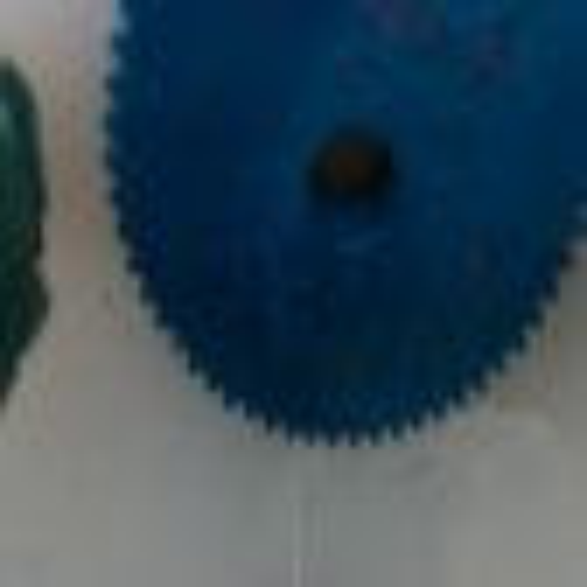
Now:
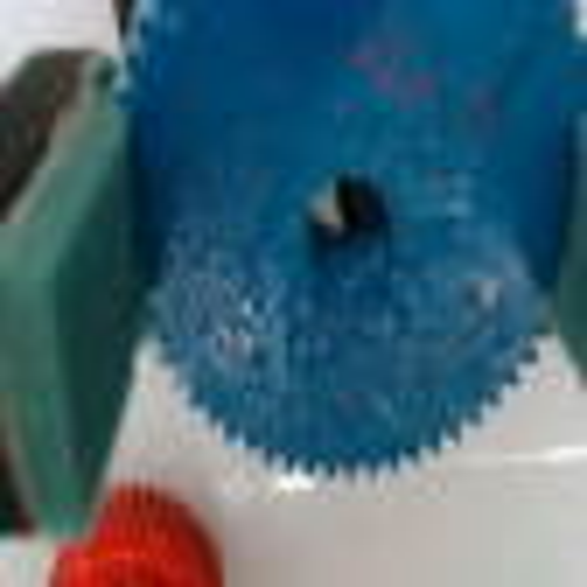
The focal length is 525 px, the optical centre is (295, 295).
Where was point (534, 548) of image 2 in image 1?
out of view
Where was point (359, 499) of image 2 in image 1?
out of view
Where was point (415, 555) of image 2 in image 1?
out of view
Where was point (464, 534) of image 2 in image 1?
out of view
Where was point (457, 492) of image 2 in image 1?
out of view
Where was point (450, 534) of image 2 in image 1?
out of view
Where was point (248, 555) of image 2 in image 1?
out of view
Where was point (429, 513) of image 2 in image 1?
out of view
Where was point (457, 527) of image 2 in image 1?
out of view
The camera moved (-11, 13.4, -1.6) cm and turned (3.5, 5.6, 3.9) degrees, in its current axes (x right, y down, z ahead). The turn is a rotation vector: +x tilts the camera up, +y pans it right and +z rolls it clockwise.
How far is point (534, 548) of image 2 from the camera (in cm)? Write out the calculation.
Match in image 1: out of view, so can't triangulate
Depth by eye ~ 43.4 cm
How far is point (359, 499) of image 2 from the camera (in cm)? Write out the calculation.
Match in image 1: out of view, so can't triangulate
Depth by eye ~ 41.2 cm
